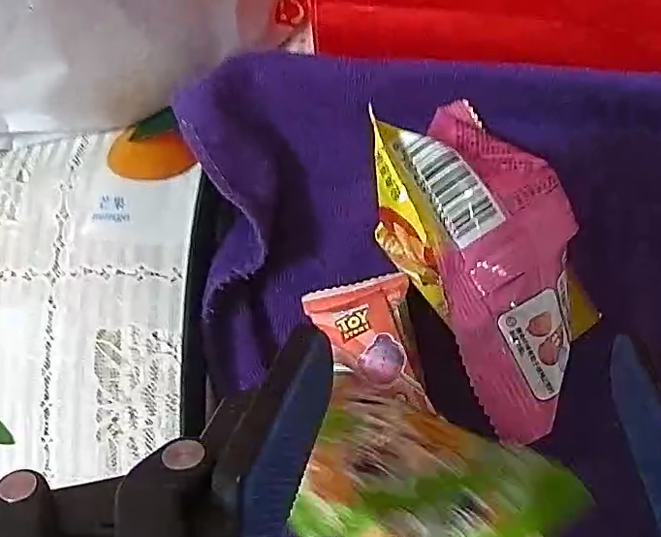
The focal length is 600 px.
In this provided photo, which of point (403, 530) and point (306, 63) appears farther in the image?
point (306, 63)

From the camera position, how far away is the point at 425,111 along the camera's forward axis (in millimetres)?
231

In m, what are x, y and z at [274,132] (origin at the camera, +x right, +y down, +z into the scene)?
(-0.023, -0.052, 0.229)

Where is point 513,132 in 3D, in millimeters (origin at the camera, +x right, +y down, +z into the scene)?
(76, -57, 237)

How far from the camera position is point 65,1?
0.167m

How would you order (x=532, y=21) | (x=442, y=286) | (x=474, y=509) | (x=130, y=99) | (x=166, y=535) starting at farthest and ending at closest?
(x=130, y=99) > (x=532, y=21) > (x=442, y=286) > (x=474, y=509) > (x=166, y=535)

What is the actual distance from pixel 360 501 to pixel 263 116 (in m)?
0.144

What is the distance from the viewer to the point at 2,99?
20.4cm

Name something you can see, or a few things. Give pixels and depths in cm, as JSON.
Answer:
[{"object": "blurred green packet", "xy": [435, 511], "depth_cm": 14.6}]

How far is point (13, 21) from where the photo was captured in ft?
0.529

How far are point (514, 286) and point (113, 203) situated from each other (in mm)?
169

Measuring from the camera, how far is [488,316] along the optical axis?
0.160m

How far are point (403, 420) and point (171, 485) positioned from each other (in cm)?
9.3

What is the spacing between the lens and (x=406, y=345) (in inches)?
7.76

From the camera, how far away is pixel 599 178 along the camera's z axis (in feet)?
0.766

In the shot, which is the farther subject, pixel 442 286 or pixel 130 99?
pixel 130 99

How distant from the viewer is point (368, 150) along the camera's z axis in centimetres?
23.7
